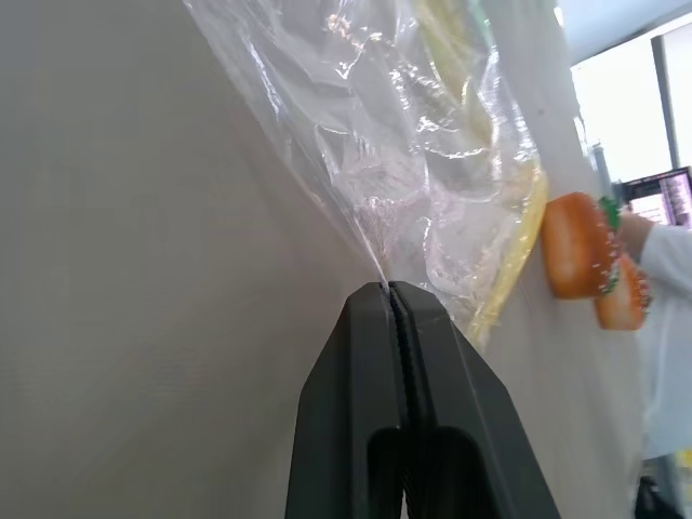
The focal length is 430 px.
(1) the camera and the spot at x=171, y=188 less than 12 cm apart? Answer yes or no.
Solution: Yes.
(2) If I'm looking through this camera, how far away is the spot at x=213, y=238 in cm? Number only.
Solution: 9.3
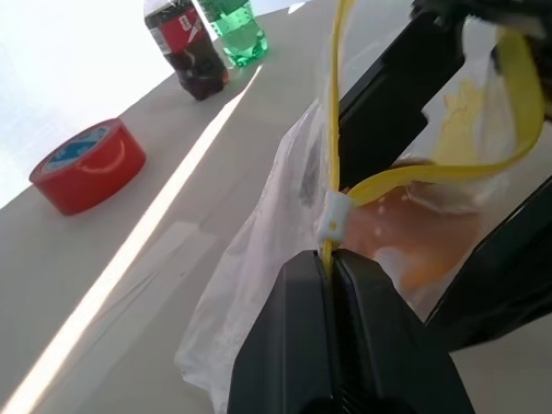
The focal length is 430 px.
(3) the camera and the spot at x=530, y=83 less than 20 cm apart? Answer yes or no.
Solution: Yes.
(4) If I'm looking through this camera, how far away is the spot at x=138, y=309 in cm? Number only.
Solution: 28.3
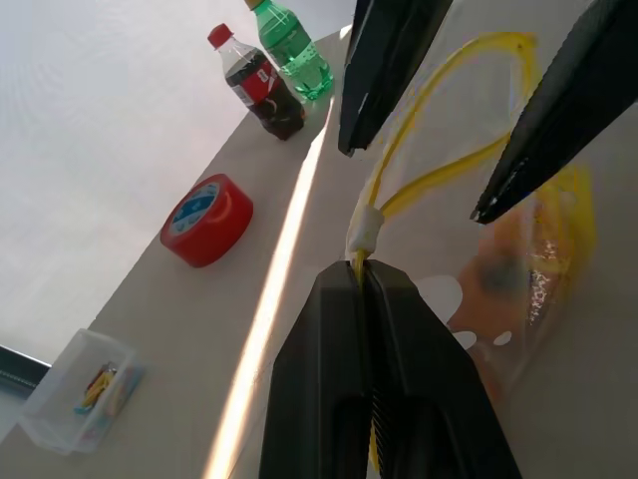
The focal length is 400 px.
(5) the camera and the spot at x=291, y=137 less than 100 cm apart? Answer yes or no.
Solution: Yes.
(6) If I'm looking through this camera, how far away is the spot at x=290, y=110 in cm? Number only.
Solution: 57.7
